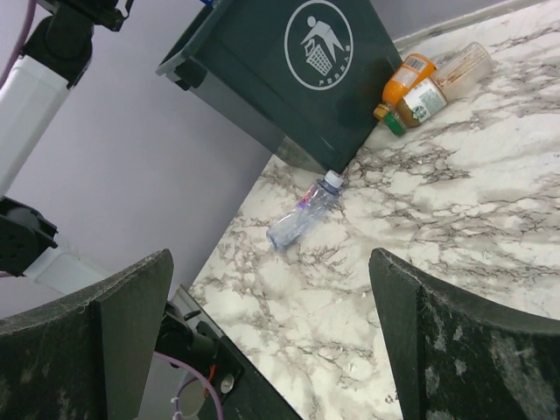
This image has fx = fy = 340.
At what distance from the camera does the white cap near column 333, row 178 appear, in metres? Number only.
0.598

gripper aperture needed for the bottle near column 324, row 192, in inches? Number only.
1.7

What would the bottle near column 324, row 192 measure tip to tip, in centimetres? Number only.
17.5

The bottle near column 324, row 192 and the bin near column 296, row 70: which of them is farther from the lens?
bottle

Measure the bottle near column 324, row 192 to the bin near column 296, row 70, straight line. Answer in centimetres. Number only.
21.0

